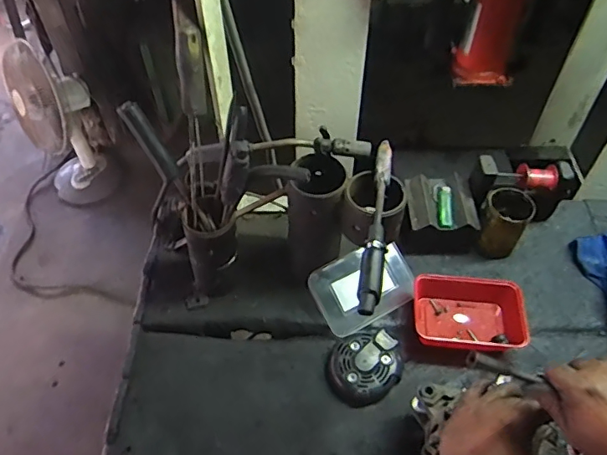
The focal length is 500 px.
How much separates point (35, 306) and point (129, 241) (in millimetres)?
429

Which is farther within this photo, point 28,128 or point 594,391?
point 28,128

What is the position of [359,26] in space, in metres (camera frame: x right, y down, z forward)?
(0.098, -0.352, 0.876)

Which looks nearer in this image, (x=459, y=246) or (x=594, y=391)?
(x=594, y=391)

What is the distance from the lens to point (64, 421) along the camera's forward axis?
5.243ft

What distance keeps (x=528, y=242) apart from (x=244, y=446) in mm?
637

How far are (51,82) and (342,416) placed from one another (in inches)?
66.33

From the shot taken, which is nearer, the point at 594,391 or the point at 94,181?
the point at 594,391

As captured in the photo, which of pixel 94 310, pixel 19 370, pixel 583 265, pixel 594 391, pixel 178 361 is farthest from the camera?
pixel 94 310

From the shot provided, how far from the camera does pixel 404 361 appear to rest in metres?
0.804

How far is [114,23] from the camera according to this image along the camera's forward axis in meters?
2.177

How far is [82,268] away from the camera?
79.36 inches

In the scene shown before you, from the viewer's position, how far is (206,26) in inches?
26.08

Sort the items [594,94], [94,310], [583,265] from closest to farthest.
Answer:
[583,265] < [594,94] < [94,310]

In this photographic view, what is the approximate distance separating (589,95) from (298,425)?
1292 mm

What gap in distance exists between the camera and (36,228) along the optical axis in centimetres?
212.3

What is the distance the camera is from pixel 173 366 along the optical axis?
0.807 meters

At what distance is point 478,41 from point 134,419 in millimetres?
949

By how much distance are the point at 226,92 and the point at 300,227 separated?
0.239 meters

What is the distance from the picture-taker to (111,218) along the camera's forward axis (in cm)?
219.5

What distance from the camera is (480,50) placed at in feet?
3.417

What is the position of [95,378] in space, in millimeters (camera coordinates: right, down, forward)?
(-711, 515, 1726)

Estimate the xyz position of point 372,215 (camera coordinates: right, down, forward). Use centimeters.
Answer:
(9.4, -1.7, 68.7)
